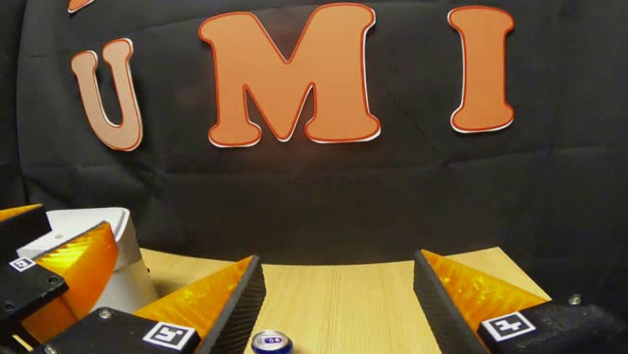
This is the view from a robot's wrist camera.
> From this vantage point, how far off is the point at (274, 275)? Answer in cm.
72.4
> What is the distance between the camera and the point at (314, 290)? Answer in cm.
66.1
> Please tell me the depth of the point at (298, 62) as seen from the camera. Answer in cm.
54.4
